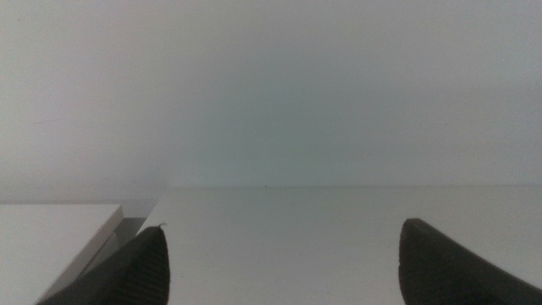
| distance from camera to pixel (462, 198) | 611 mm |
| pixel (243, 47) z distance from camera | 586 mm |
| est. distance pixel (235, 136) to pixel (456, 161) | 367 mm |
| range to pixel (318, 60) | 588 mm |
